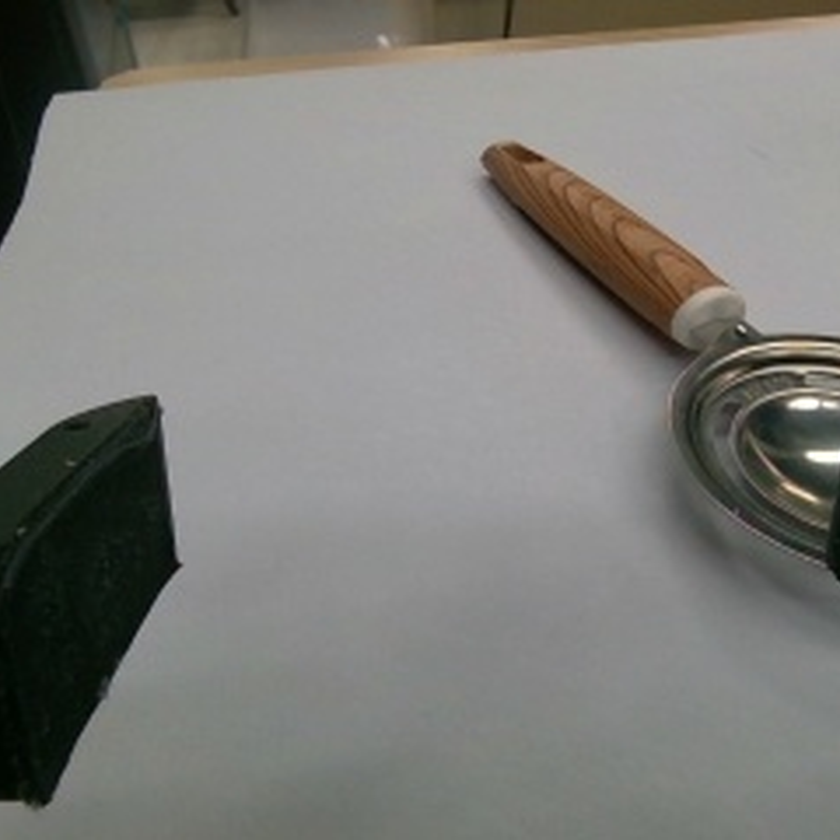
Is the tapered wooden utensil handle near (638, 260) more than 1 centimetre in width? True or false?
True
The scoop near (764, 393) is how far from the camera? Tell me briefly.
About 16.8 centimetres.
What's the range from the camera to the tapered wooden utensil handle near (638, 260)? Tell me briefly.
Depth: 20.0 centimetres.
